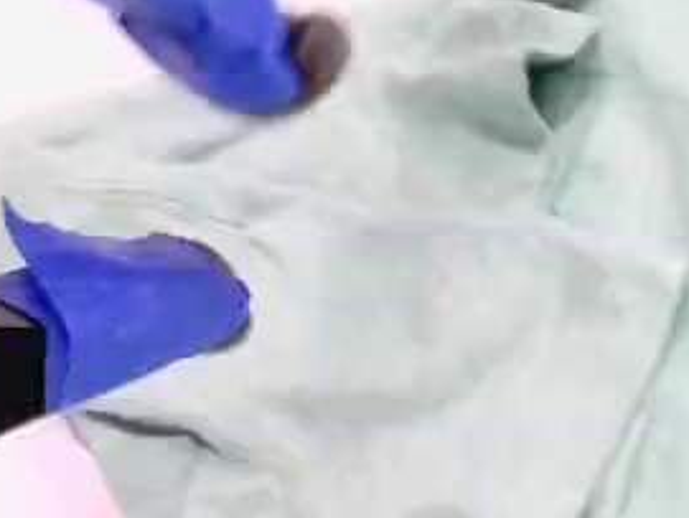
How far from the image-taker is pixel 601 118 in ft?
0.654

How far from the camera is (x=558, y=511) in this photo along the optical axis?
171mm

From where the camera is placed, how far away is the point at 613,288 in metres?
0.179

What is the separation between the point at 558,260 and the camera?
18.6 centimetres

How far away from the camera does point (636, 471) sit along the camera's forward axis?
0.170 meters
